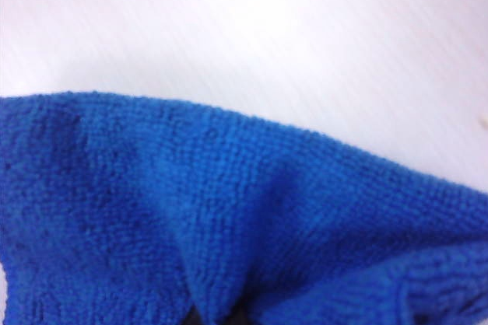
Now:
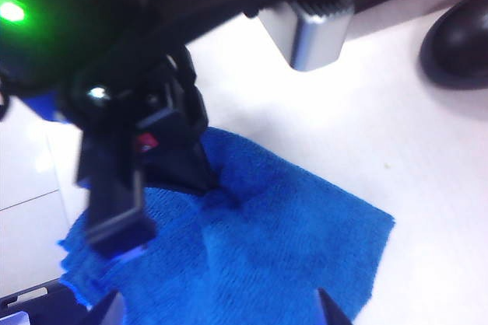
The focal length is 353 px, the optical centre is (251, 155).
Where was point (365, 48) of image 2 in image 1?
out of view
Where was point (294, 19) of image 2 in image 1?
out of view
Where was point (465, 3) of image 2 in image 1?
out of view
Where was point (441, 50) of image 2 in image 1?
out of view
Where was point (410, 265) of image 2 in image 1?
out of view
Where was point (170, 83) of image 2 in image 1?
moved
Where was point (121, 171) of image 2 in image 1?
moved
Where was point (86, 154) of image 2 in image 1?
moved
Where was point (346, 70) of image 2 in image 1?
out of view
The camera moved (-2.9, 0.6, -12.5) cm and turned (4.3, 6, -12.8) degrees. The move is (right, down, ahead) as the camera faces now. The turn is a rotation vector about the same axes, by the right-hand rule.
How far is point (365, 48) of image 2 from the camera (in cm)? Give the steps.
Match in image 1: out of view, so can't triangulate
Estimated depth: about 24.3 cm
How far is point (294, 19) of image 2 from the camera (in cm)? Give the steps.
Match in image 1: out of view, so can't triangulate
Estimated depth: about 12.2 cm
